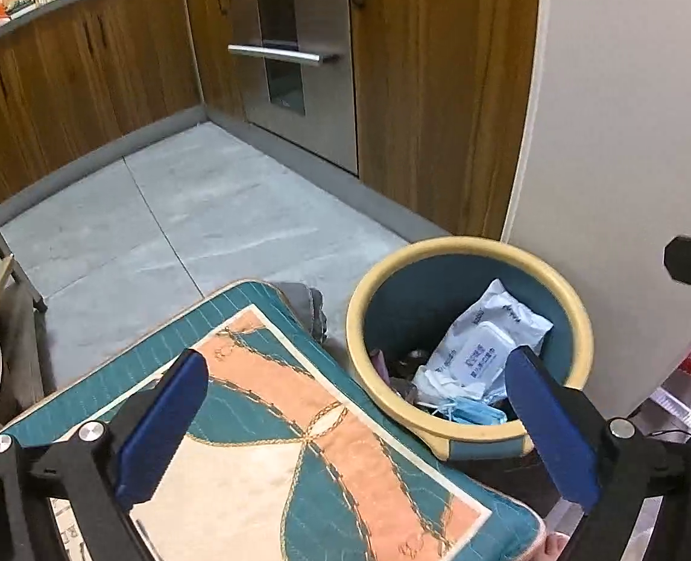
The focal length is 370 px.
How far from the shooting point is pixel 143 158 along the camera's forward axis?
1336mm

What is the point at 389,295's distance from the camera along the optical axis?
0.438m

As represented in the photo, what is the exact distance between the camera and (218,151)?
1299 mm

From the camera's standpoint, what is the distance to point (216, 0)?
933 millimetres

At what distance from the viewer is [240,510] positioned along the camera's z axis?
0.881ft

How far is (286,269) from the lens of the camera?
0.819 m

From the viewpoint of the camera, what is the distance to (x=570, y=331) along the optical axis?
352mm

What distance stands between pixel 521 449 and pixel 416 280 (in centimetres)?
24.7

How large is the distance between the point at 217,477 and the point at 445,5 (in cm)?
67.2

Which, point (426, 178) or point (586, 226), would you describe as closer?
point (586, 226)

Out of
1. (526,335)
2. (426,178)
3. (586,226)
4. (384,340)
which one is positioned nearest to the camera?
(586,226)

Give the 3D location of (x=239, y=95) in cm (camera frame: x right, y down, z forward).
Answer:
(-38.2, -64.6, 115.5)

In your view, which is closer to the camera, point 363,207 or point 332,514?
point 332,514

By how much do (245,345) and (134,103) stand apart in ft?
4.740

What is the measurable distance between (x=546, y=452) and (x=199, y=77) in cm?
175.9

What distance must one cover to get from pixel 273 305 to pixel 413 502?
0.893 feet

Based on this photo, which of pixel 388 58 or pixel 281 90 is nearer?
pixel 388 58

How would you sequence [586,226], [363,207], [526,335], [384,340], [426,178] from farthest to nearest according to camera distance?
[363,207]
[426,178]
[384,340]
[526,335]
[586,226]

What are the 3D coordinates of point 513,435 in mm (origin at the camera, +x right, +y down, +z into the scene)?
(137, 131, 266)

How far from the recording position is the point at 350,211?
3.139 feet

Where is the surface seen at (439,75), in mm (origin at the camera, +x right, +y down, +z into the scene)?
(155, -335, 527)

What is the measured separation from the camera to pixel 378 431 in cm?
31.2

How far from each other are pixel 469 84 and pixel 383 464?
0.529 metres
